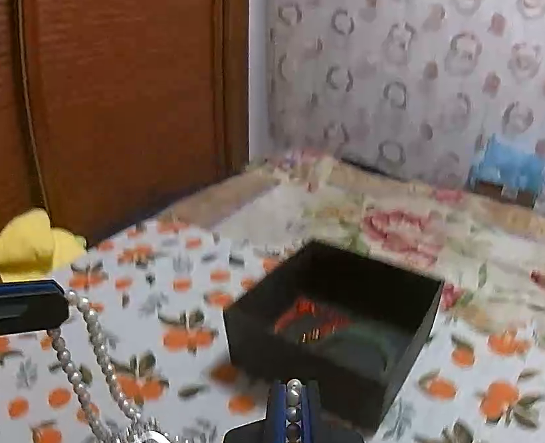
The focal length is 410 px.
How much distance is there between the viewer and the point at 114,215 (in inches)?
44.24

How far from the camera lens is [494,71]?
5.607ft

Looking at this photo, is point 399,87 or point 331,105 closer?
point 399,87

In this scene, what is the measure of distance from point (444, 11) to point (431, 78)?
0.37 m

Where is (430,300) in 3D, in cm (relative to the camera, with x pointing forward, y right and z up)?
(31.6, 13.0, -6.2)

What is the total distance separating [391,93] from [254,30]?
0.87 meters

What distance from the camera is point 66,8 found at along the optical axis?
809 mm

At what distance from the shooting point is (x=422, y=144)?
2.04 meters

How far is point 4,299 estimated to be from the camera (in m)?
0.15

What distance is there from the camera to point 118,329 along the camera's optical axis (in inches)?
13.89

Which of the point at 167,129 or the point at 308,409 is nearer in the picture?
the point at 308,409

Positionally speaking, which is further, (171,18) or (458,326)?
(171,18)

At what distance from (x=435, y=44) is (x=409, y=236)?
124.6cm

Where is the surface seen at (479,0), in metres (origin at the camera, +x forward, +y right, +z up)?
(1.600, 0.961, 1.128)

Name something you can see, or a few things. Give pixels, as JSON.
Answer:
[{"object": "black box", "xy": [402, 371]}, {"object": "pearl necklace", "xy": [90, 361]}]

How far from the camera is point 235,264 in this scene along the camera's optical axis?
441 mm

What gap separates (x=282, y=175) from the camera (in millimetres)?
1422

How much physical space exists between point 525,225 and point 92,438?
1333mm
